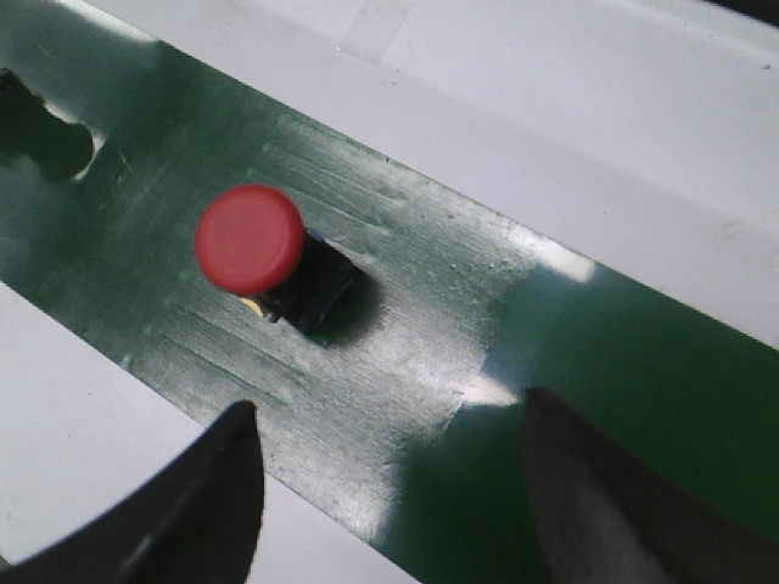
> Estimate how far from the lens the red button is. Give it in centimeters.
19.7 cm
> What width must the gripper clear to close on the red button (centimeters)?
3.6 cm
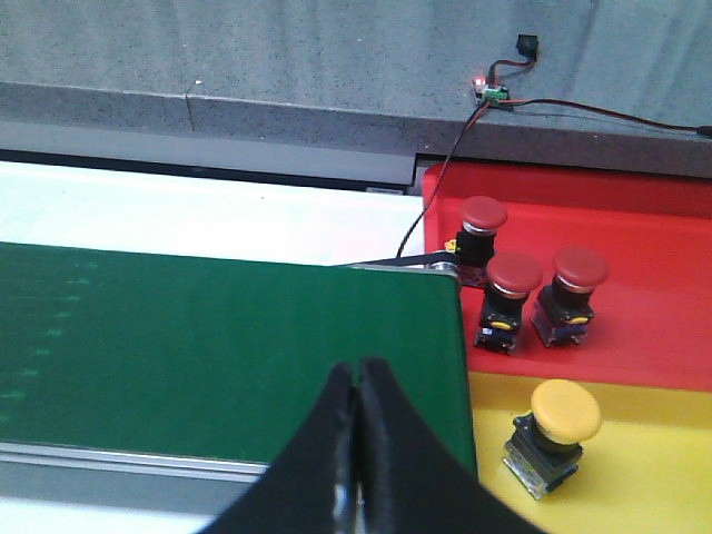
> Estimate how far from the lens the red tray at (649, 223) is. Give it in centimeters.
54.9 cm
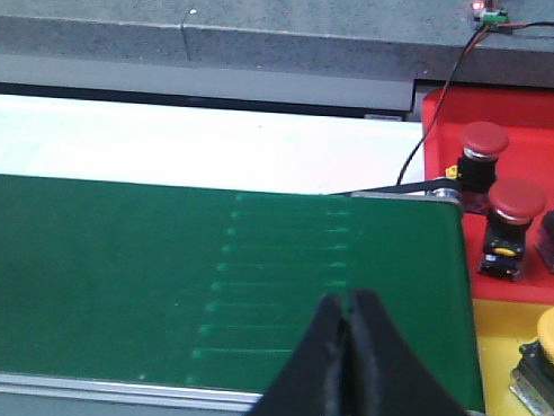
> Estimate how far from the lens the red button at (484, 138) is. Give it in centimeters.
42.9 cm
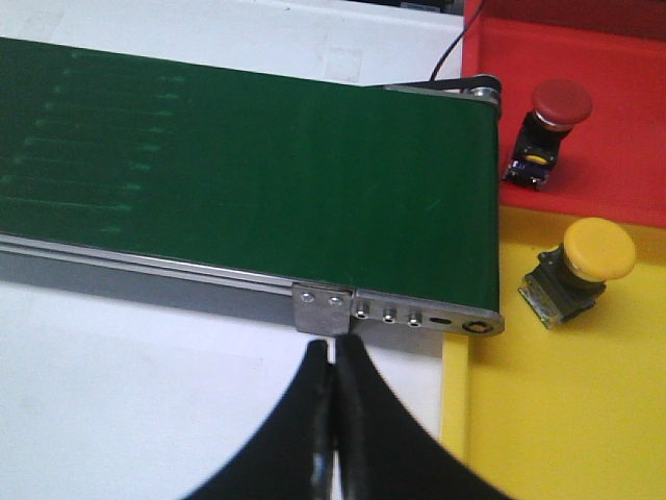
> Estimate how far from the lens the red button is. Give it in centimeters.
33.4 cm
